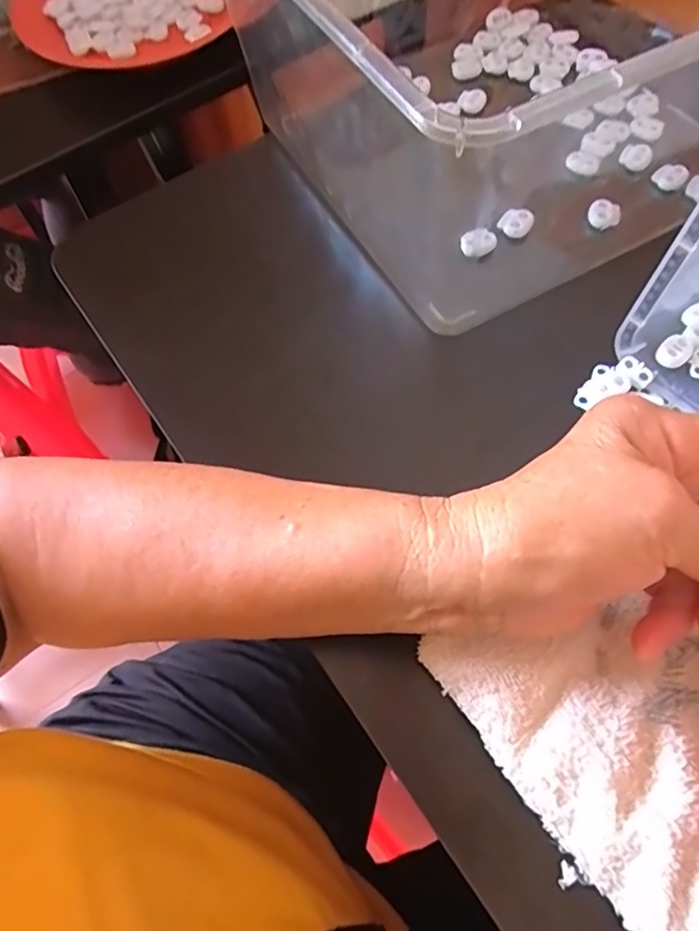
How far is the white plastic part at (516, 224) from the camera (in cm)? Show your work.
Edges: (497, 223), (534, 223)
True span ≈ 2.3 cm
Span in pixels = 534 - 497 = 37 px
Focal length ≈ 590 px
Distance from the camera = focal length × true span / span in pixels = 590 × 2.3 / 37 = 36.7 cm
